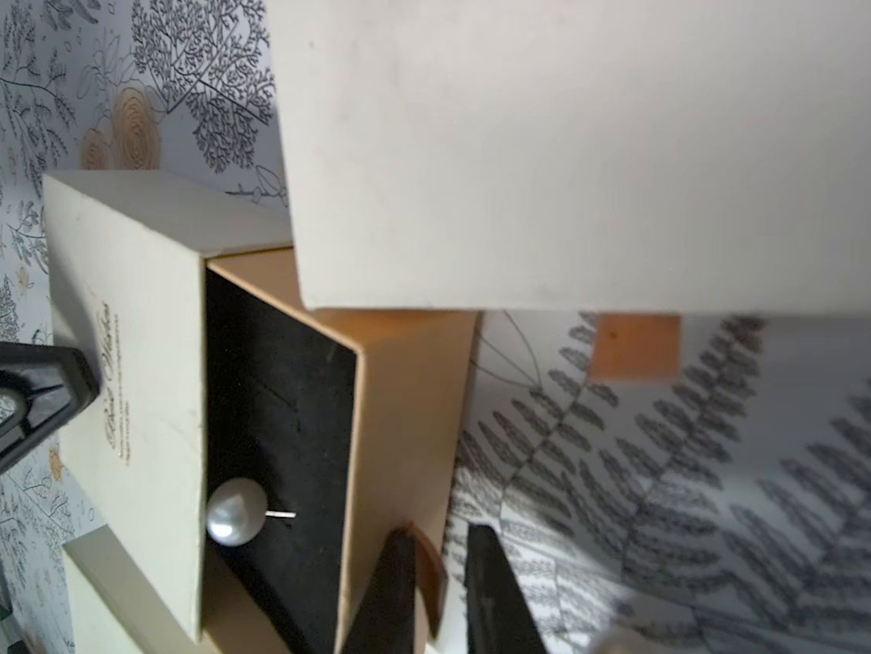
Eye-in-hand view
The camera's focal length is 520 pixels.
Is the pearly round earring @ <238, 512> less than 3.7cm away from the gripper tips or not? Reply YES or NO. NO
